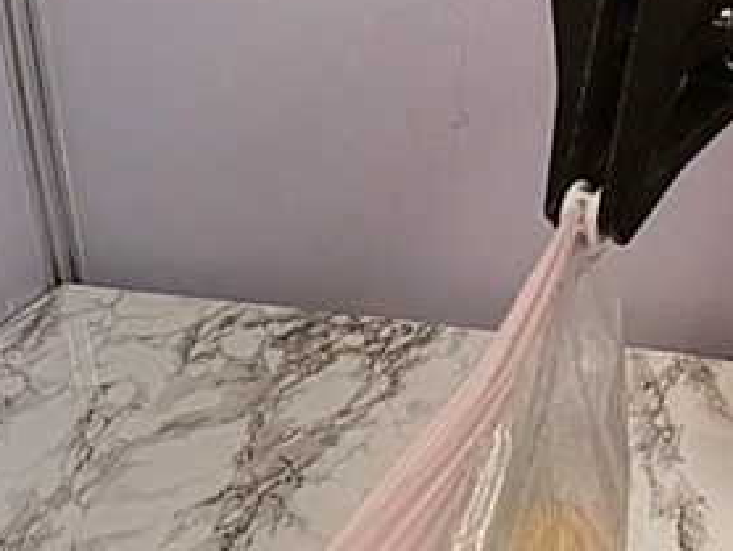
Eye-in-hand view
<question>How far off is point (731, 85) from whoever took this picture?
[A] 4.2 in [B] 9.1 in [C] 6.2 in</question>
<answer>B</answer>
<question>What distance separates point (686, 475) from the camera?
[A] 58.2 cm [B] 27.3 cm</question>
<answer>A</answer>
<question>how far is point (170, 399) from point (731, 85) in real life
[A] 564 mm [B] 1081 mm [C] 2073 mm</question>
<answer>A</answer>
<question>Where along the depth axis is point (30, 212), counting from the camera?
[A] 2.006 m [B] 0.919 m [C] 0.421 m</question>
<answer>B</answer>
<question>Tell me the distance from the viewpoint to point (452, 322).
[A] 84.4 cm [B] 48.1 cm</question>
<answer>A</answer>
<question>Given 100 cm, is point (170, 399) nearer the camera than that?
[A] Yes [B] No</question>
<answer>A</answer>
